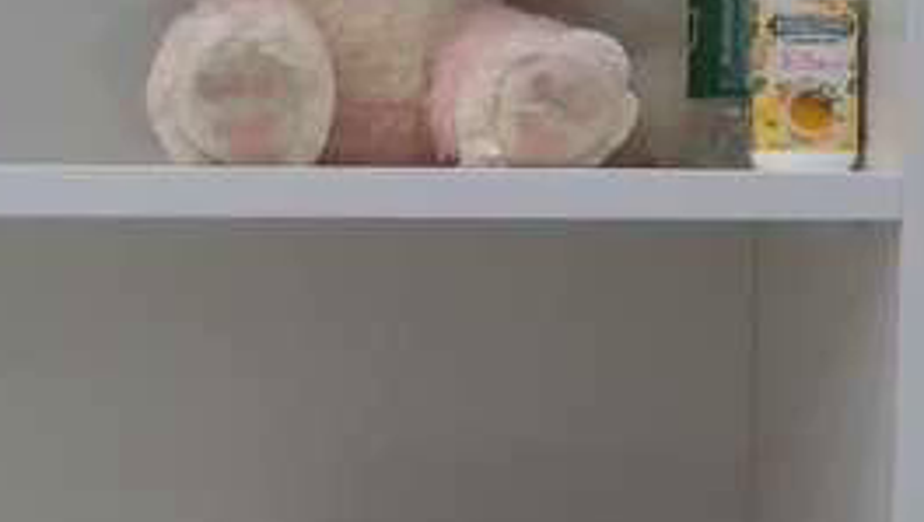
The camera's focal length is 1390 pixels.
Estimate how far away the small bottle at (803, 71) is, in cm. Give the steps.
Physical span ~ 4.2 cm
Endpoints: (754, 71), (859, 71)
Span in the image = 859 - 754 = 105 px
Distance from the camera = focal length * physical span / span in the image = 1390 * 4.2 / 105 = 55.6 cm
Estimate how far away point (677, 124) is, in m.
0.716
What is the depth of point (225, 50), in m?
0.505
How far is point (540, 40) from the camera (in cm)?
53.5
